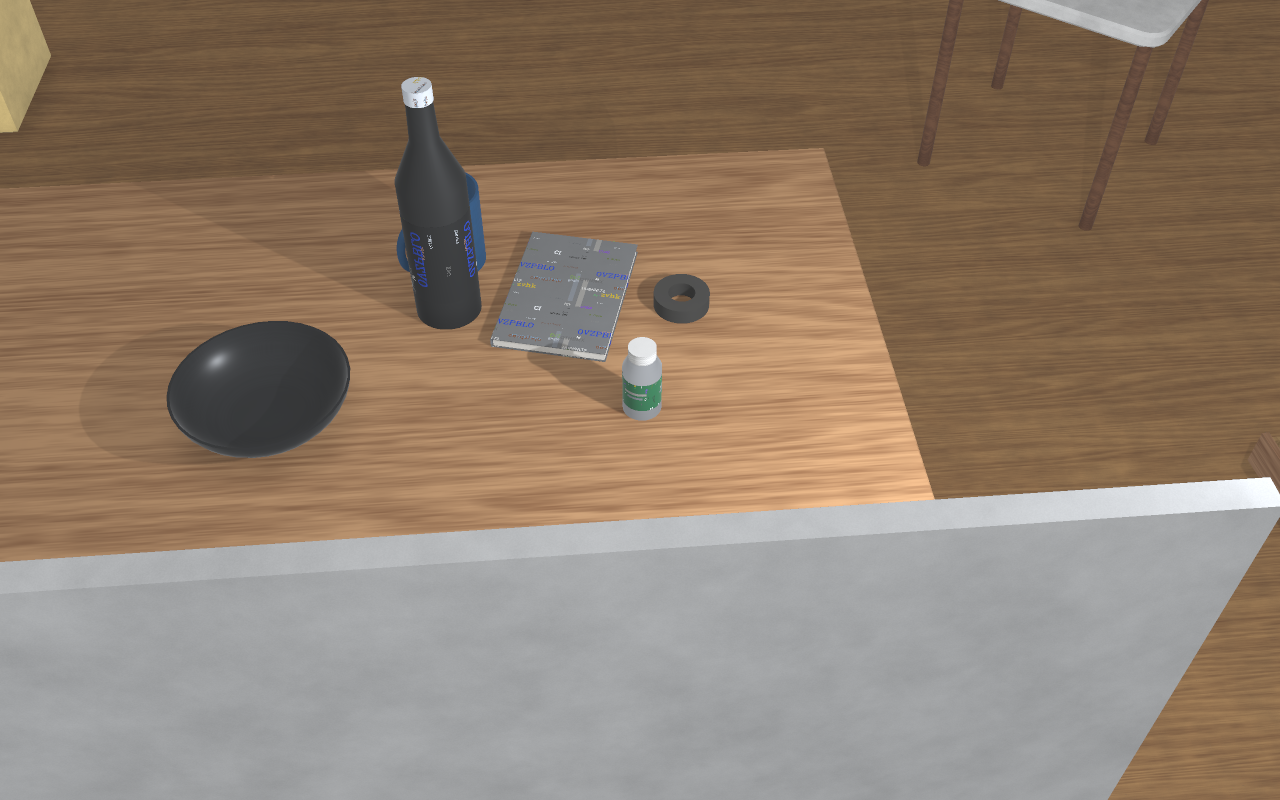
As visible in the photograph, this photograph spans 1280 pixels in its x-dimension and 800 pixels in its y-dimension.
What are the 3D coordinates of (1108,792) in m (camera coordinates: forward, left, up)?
(0.909, -0.342, -0.286)

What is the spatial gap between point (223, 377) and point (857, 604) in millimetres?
891

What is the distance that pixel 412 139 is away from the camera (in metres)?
1.281

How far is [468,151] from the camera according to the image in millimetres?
2810

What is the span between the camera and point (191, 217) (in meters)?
1.582

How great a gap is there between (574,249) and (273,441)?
433mm

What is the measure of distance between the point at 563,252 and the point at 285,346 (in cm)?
35.0

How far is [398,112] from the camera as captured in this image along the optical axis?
291.5 cm

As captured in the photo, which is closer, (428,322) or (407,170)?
(407,170)

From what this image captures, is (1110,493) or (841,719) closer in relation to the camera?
(1110,493)

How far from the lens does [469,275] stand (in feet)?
4.607

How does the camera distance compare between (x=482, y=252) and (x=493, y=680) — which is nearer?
(x=493, y=680)

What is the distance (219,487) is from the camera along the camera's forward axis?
128.0 cm

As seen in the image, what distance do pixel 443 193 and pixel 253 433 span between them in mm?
325

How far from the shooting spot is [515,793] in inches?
32.69

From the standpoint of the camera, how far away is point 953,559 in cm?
67.5

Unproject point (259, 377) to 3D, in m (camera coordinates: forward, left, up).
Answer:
(1.377, 0.420, 0.025)

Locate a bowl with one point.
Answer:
[259,388]
